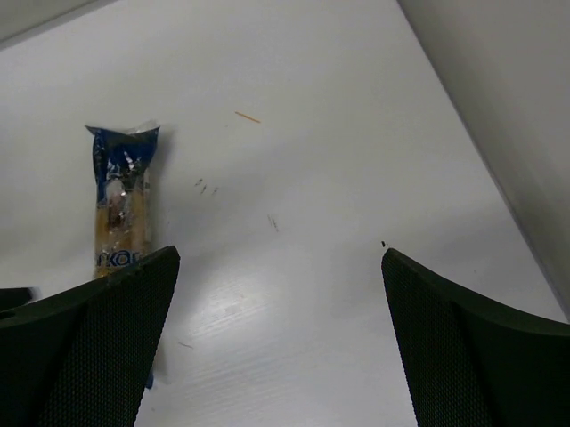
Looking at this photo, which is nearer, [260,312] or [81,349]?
[81,349]

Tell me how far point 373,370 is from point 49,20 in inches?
24.09

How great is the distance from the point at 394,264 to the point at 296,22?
39.0 cm

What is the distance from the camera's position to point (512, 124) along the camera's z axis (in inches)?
13.49

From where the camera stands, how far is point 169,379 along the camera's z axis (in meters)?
0.364

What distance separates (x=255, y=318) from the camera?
1.199 ft

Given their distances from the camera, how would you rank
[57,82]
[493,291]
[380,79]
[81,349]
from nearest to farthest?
[81,349] < [493,291] < [380,79] < [57,82]

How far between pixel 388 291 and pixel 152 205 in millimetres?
333

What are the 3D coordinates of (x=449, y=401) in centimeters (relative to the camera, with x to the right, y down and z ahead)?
(3.9, 4.7, 8.6)

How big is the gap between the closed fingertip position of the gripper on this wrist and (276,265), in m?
0.228

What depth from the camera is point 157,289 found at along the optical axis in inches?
5.01

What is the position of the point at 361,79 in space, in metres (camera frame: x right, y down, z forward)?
(0.079, -0.152, 0.403)

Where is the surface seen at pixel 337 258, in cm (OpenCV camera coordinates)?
(4.6, 5.0, 36.8)

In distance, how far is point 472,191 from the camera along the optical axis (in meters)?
0.364

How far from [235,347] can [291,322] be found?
64mm

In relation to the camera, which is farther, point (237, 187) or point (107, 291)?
point (237, 187)

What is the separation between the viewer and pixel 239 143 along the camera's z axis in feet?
1.330

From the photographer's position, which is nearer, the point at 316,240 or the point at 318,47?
the point at 316,240

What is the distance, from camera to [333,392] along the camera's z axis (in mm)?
343

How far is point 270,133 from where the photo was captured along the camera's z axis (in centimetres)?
40.3

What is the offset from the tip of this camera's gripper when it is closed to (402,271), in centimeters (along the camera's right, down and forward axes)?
(4.4, 0.2, -2.6)

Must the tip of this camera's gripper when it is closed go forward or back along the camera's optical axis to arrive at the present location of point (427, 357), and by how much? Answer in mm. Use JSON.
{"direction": "back", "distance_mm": 49}

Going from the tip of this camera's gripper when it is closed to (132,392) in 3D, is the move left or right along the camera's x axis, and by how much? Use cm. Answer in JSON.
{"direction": "left", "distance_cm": 4.4}

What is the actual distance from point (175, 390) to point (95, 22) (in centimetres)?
47.6

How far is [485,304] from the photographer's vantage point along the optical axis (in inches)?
3.41

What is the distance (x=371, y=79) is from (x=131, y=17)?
32.9 centimetres

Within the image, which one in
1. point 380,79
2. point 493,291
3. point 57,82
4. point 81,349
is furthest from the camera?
point 57,82
